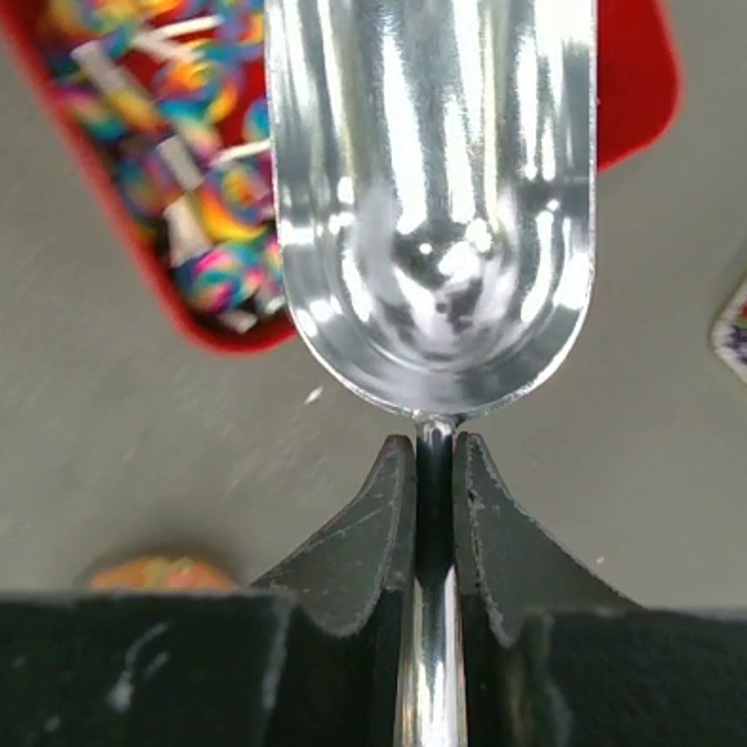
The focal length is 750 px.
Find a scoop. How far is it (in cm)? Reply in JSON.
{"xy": [432, 10], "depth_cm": 12.2}
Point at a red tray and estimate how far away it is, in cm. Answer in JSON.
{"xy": [639, 73], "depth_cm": 26.4}
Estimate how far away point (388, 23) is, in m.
0.122
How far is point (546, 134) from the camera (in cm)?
13.1
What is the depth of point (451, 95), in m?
0.125
